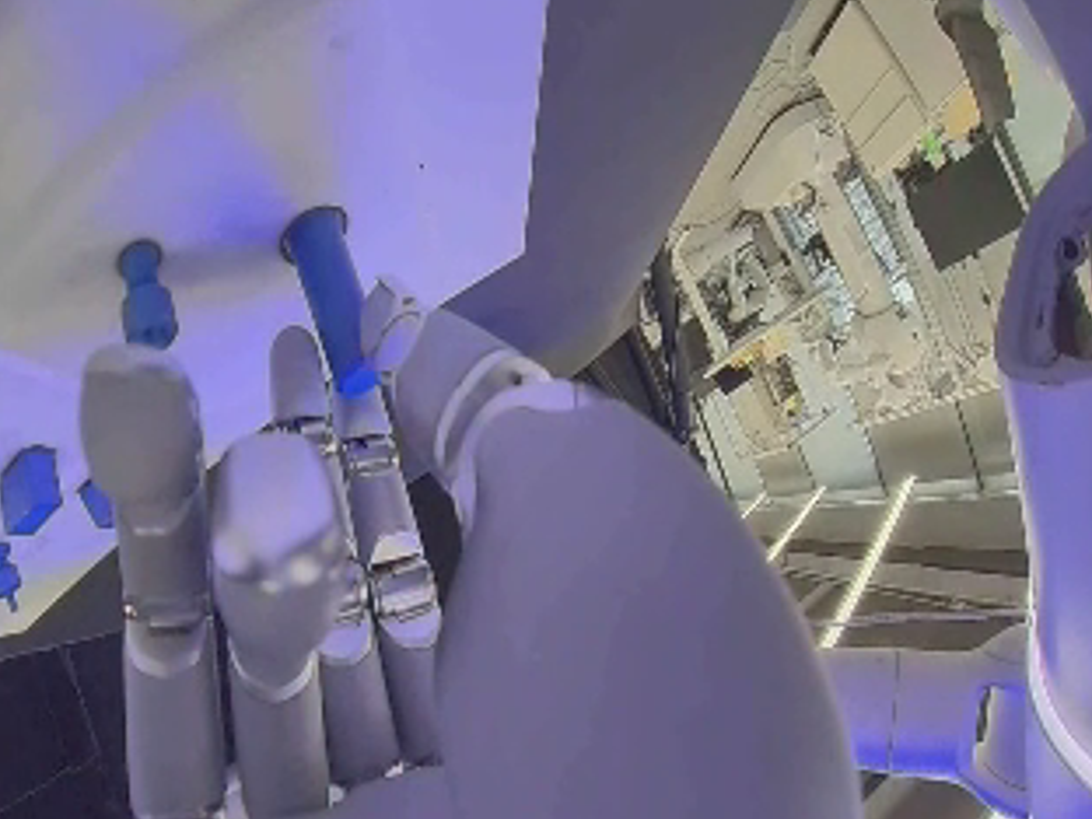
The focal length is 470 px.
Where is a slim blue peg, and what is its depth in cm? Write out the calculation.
Pixel: (330, 306)
Edge pixels: (308, 212), (350, 397)
Span in the image = √((350 - 308)² + (397 - 212)²) = 190 px
Real span ≈ 4.8 cm
Distance = focal length · real span / span in the image = 470 · 4.8 / 190 = 11.9 cm
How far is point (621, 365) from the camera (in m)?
0.716
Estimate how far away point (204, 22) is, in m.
0.064
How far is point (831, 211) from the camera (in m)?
2.201
